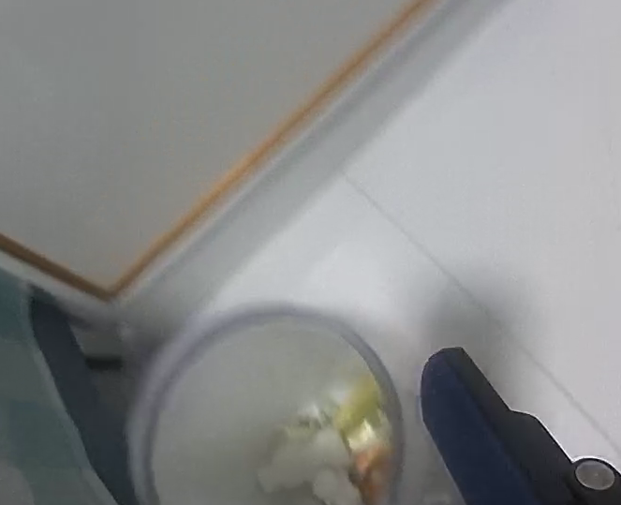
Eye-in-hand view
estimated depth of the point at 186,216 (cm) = 58.4
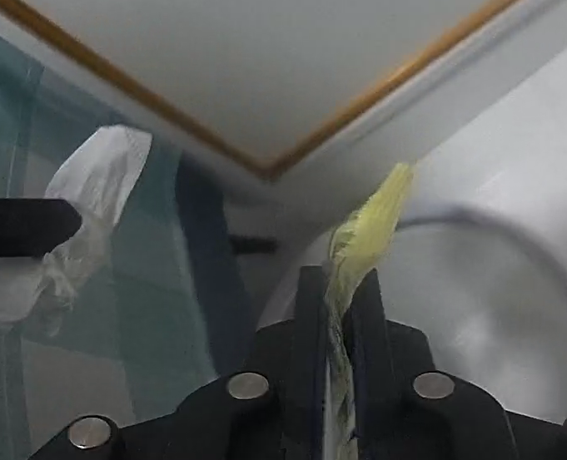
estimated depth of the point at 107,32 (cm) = 33.8
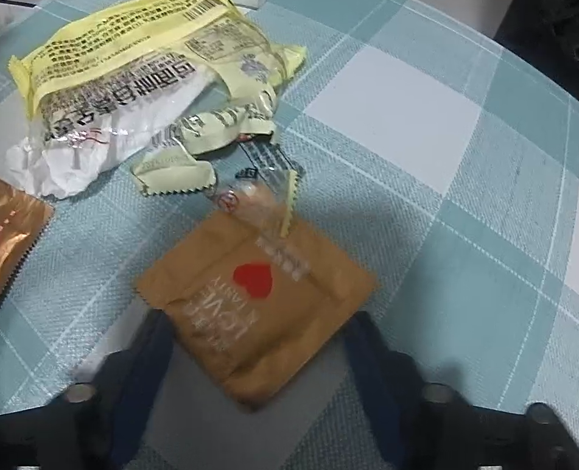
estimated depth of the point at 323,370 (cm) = 11.7
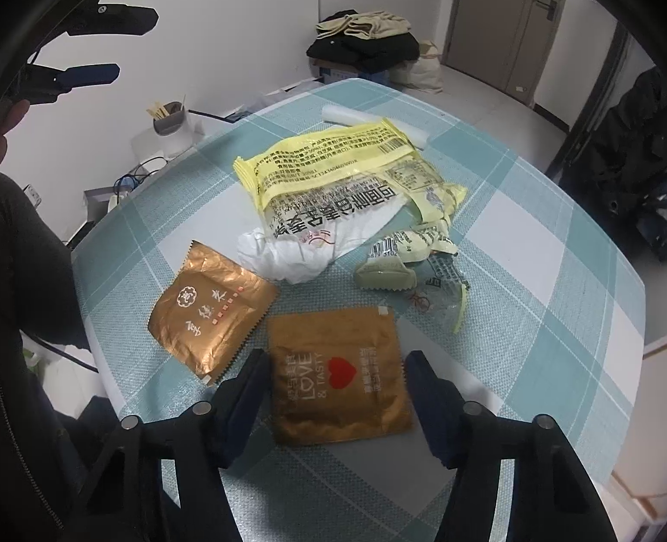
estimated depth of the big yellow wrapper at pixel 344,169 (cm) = 15.4
